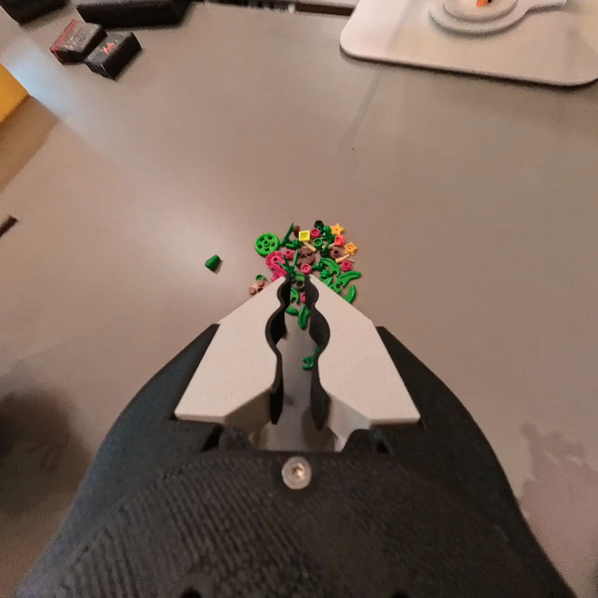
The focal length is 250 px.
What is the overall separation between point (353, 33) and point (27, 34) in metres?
0.439

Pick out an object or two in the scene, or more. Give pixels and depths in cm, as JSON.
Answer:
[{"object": "thin dark green stem", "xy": [289, 266], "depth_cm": 17.6}, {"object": "green cone", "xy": [213, 262], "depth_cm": 18.9}, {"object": "white board", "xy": [469, 55], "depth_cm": 22.3}]

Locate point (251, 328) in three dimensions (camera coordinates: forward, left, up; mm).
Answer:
(92, 18, -11)

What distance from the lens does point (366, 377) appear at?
0.244ft

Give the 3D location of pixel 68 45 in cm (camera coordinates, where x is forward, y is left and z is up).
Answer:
(29.3, 26.9, 29.5)

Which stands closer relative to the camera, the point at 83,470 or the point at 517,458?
the point at 517,458

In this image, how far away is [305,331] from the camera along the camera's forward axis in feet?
0.559

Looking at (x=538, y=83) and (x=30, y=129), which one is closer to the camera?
(x=538, y=83)

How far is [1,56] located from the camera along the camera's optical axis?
1.084 feet

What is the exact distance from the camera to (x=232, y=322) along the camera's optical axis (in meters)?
0.095

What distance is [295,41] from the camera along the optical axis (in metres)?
0.266

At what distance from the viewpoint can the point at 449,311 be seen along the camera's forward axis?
163 mm

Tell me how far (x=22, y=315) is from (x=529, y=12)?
0.513 metres

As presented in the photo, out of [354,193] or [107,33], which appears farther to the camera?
[107,33]

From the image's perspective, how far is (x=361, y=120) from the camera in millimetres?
222

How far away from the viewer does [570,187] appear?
0.582 feet

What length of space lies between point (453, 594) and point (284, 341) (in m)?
0.138

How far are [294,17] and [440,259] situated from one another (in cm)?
32.1
